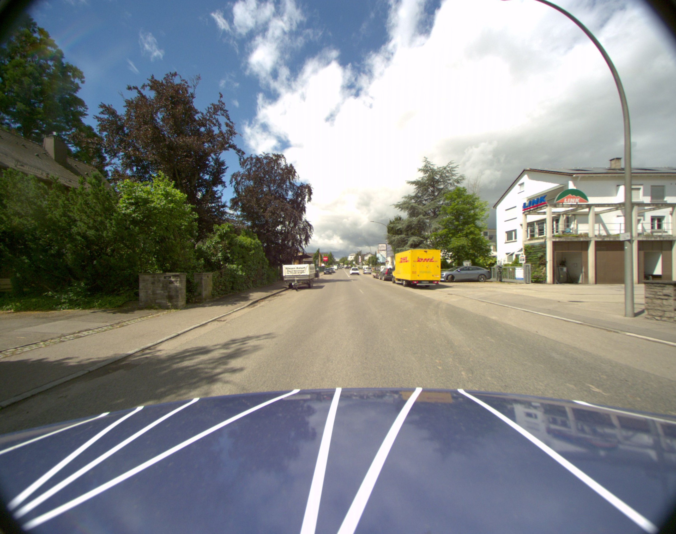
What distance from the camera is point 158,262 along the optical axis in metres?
10.9

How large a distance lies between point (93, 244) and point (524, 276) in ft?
84.6

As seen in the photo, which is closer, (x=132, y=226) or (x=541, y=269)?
(x=132, y=226)

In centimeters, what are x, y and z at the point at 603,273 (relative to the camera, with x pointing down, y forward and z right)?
(35, 1930, 2147)

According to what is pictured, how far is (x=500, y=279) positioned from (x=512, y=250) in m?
9.99

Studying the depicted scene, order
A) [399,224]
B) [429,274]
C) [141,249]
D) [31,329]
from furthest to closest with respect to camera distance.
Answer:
[399,224] > [429,274] > [141,249] > [31,329]

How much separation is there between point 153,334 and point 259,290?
10.1m

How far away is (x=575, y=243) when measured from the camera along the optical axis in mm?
19187

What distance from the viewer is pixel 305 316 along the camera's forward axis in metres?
8.28

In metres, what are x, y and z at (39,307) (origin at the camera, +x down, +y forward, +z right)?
(1.33, 8.29, -10.47)

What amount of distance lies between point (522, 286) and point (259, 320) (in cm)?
2059

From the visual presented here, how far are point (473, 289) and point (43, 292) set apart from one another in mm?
21726

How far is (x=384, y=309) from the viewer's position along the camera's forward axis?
928 cm

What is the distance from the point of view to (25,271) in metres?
7.92

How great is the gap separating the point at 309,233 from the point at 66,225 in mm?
17962

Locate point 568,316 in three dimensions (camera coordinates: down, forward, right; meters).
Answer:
(1.56, 7.87, 7.62)

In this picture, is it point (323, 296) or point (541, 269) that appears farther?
point (541, 269)

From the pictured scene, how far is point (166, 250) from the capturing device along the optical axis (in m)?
11.5

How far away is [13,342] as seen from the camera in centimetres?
535

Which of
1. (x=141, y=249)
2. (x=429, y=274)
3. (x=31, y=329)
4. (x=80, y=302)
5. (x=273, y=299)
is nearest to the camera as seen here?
(x=31, y=329)

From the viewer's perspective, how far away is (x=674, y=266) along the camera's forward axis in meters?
19.1

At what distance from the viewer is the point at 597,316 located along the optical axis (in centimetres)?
779
